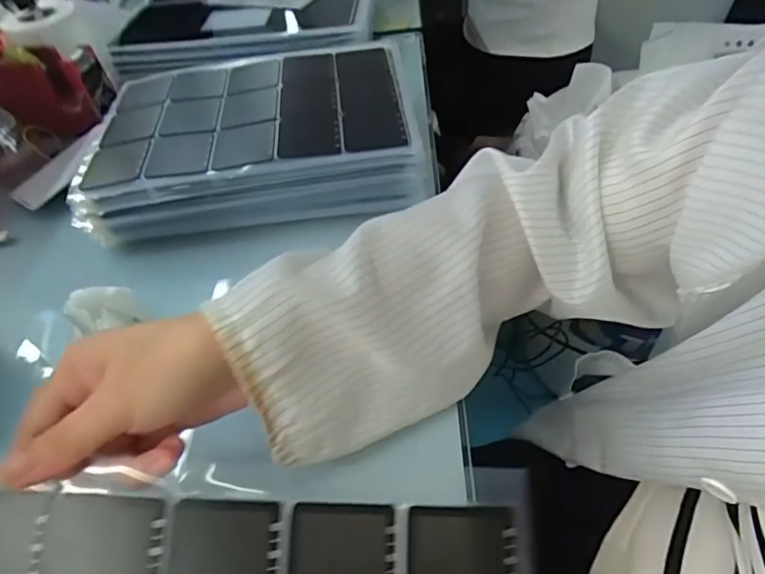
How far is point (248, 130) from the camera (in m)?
0.454
